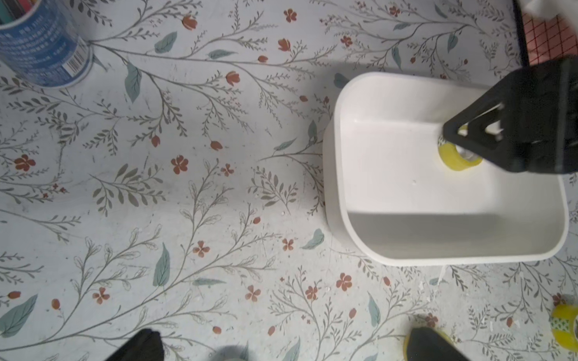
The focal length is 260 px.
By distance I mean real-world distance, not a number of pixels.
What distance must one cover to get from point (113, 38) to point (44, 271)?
8.47 inches

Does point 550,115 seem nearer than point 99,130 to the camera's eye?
Yes

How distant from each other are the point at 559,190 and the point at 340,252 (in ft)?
0.749

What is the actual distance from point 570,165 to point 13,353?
0.414 m

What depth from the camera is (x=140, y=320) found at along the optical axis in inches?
8.51

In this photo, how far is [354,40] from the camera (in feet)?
1.104

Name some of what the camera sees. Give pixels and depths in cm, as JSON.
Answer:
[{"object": "storage box", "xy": [435, 260], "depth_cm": 21.9}]

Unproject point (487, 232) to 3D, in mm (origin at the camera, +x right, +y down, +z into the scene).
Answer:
(233, 58, 312)

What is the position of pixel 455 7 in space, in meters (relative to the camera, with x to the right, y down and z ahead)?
(0.236, -0.230, 0.391)

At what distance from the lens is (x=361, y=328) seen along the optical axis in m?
0.258

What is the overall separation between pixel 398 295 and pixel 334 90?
0.225m

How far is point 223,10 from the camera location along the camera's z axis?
0.995ft

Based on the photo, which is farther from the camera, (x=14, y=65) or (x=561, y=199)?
(x=561, y=199)

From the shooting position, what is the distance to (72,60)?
0.758 ft

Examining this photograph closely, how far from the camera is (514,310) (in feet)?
0.997

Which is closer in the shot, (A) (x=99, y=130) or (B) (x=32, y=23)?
(B) (x=32, y=23)

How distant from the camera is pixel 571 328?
0.969 ft

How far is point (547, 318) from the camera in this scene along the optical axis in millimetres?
312
